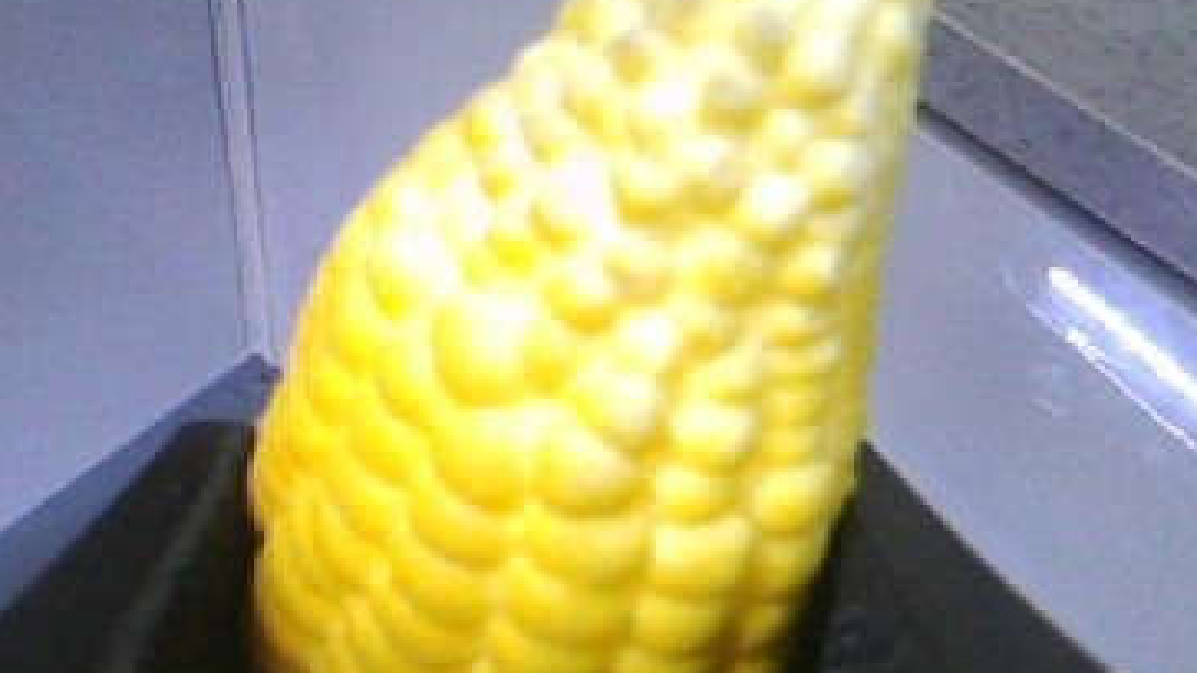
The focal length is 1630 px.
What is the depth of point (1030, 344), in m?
0.642
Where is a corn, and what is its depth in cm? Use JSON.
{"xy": [565, 420], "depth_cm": 9.4}
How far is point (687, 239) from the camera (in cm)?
9.1
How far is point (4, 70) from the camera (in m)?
0.931
